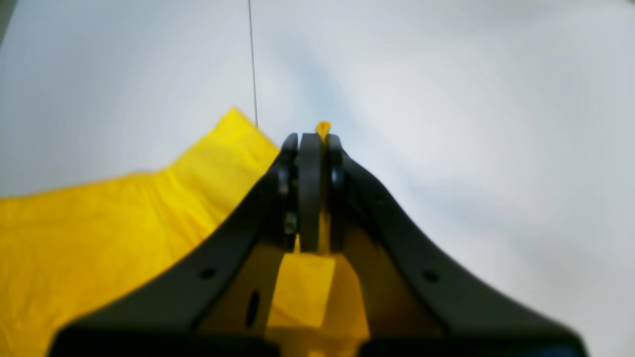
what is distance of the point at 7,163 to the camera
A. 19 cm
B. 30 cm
B. 30 cm
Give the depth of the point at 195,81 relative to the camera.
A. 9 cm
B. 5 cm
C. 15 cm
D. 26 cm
D. 26 cm
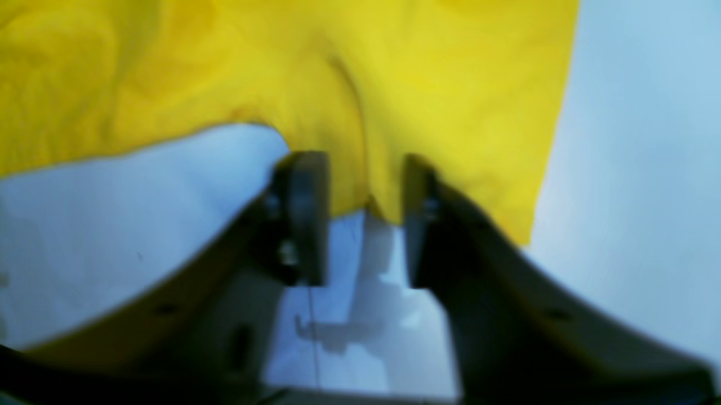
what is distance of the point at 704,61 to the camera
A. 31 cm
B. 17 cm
B. 17 cm
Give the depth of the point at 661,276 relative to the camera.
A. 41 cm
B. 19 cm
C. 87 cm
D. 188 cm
B. 19 cm
